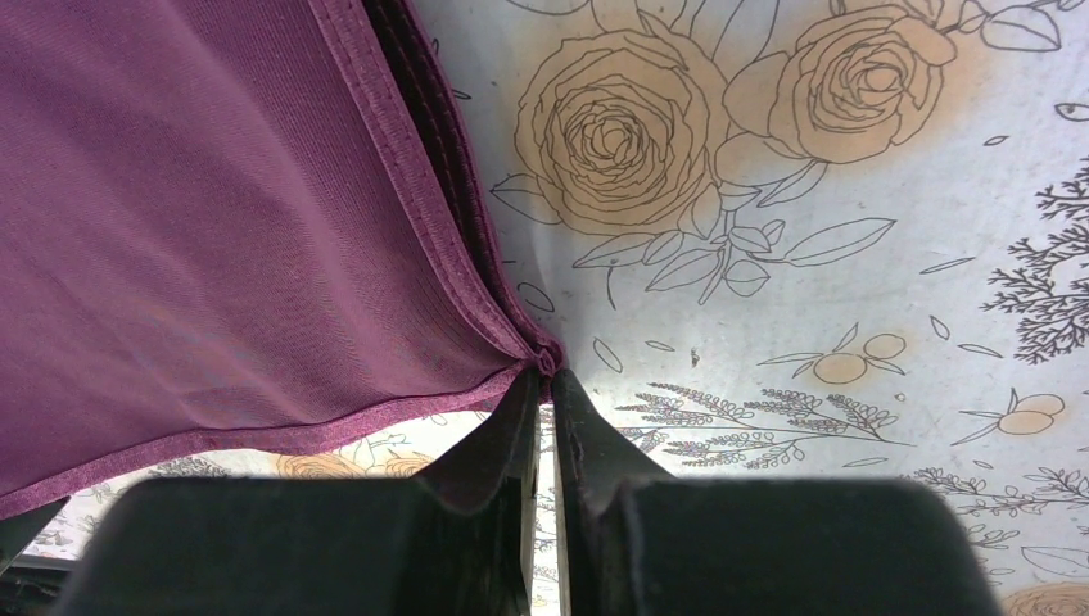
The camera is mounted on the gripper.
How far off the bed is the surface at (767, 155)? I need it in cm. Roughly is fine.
Roughly 0 centimeters.
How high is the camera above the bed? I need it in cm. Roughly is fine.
Roughly 10 centimeters.
